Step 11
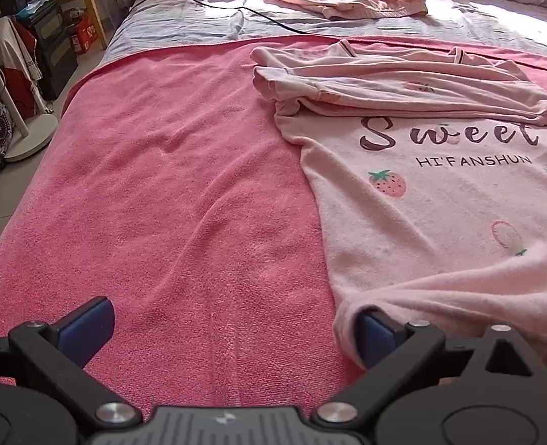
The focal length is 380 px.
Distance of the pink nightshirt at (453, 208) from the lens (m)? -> 0.269
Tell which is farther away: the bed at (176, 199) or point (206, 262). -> bed at (176, 199)
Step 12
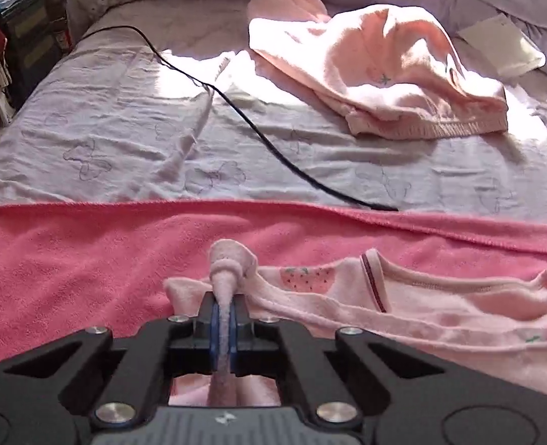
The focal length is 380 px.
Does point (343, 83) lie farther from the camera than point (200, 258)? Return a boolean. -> True
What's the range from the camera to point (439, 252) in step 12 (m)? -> 0.269
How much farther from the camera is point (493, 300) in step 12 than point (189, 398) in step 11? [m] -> 0.053
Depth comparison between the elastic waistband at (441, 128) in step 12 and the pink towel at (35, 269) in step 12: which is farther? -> elastic waistband
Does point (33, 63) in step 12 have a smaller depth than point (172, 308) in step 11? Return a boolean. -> False
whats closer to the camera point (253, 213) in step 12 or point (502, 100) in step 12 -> point (253, 213) in step 12
